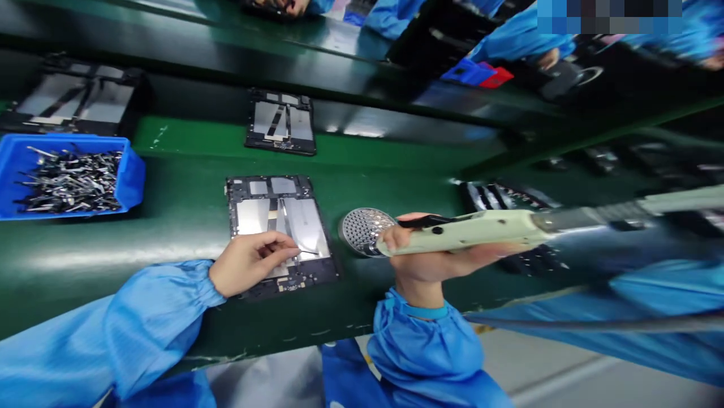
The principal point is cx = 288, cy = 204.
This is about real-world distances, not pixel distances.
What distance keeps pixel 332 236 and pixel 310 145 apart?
25.8 cm

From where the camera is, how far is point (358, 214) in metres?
0.337

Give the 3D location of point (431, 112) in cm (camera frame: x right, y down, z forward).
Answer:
(60.3, -51.6, 75.2)

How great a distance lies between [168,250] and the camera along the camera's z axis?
25.0cm

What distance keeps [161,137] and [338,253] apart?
42.3cm

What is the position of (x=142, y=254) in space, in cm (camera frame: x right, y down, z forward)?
(-19.4, 9.0, 23.8)

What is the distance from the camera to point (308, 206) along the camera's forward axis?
0.315 metres

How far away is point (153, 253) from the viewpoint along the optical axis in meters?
0.243

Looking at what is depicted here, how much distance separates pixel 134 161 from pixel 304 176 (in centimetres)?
26.4

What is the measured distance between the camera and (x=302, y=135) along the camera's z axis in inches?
15.68

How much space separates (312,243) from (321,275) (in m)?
0.061

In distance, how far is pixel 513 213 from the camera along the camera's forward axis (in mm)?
135

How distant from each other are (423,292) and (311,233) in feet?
0.533

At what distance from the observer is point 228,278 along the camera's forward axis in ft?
0.609

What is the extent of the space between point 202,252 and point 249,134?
1.004ft

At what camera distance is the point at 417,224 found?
19.7 cm

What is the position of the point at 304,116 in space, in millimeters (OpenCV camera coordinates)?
(38, -283, 434)

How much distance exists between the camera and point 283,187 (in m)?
0.319
